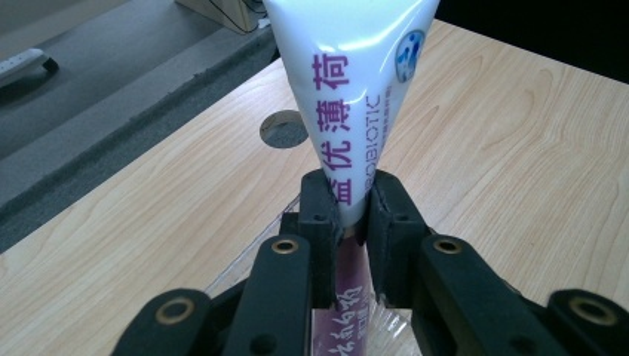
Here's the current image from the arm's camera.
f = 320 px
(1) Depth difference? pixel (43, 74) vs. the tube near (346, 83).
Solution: It's 1.324 metres farther away.
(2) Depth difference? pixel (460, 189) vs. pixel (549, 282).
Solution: It's 0.045 metres farther away.
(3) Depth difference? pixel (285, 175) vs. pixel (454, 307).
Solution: It's 0.220 metres farther away.
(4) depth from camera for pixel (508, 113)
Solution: 0.298 metres from the camera.
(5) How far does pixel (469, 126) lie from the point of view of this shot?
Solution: Pixel (469, 126) sits about 0.292 metres away.
